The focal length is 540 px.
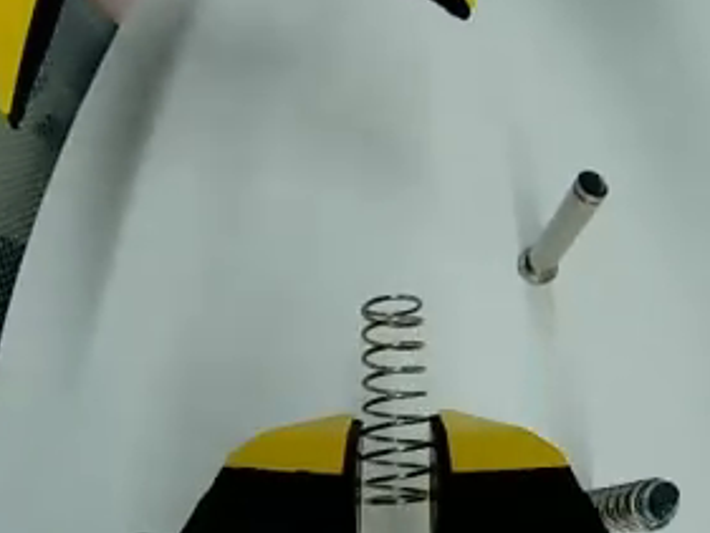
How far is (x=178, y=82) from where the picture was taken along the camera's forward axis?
0.248 m

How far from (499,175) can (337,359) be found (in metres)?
0.110

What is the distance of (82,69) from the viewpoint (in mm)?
253

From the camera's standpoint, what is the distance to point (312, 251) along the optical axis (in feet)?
0.682

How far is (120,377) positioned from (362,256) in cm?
10.3

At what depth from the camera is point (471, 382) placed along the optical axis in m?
0.186

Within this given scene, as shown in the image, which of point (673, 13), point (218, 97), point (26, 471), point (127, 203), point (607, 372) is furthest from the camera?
point (673, 13)

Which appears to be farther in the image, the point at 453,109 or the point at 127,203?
the point at 453,109

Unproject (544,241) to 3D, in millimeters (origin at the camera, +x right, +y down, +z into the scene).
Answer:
(70, -8, 190)

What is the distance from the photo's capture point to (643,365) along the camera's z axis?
189mm

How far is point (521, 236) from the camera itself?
215 mm

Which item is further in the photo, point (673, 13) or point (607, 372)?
point (673, 13)

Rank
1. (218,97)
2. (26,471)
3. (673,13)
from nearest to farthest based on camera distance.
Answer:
(26,471) → (218,97) → (673,13)

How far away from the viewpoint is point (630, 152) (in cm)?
24.1

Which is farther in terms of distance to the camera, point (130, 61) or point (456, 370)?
point (130, 61)

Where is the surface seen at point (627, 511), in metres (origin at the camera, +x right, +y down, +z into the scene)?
(0.072, 0.069, 0.121)

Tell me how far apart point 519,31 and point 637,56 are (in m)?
0.080

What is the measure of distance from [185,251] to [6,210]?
101mm

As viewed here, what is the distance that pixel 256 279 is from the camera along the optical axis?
20.1cm

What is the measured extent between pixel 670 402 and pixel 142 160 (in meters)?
0.246

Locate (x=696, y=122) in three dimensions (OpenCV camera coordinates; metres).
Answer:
(0.197, -0.077, 0.256)

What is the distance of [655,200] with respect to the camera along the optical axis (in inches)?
8.96
